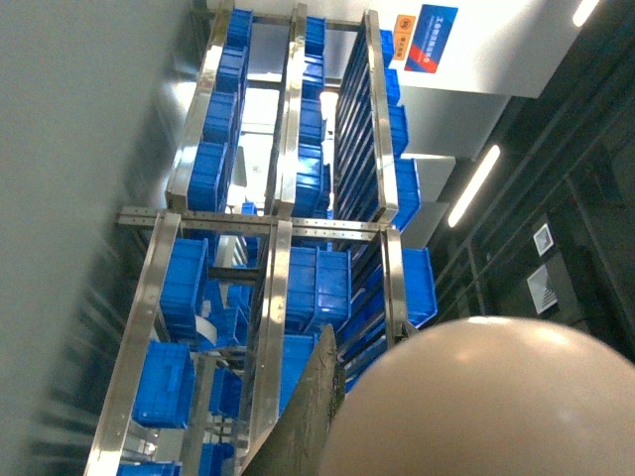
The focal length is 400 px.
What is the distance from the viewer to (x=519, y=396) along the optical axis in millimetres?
64

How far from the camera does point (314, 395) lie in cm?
8.2

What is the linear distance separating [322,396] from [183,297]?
5.942ft

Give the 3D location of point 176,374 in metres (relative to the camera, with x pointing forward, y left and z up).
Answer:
(1.671, 0.643, -0.547)

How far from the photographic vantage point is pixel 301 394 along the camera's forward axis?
8.1cm

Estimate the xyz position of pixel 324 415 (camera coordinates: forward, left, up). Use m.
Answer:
(0.082, 0.001, -0.035)

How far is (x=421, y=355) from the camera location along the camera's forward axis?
7.5 cm

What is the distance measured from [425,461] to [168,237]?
1.977 meters

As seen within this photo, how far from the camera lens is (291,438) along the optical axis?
0.235 feet

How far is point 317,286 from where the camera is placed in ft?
6.178

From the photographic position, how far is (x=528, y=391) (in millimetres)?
64

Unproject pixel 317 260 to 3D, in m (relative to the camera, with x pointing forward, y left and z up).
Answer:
(1.961, 0.053, -0.071)

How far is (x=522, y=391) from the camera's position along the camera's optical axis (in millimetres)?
65

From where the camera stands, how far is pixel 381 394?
72mm
